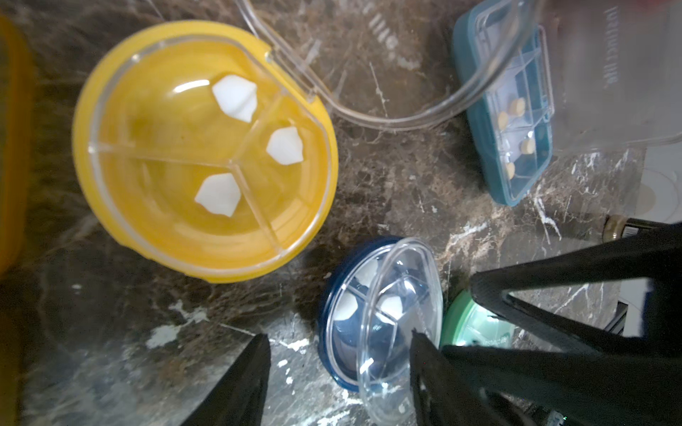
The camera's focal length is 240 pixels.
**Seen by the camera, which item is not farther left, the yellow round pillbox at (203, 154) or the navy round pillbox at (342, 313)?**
the navy round pillbox

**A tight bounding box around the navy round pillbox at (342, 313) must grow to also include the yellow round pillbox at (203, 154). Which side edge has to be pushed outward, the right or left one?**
left

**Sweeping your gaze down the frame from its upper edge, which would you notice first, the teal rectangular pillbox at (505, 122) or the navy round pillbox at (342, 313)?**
the teal rectangular pillbox

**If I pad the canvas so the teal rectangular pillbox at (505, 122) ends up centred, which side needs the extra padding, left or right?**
right

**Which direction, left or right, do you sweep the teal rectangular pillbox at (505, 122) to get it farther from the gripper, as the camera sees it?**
right

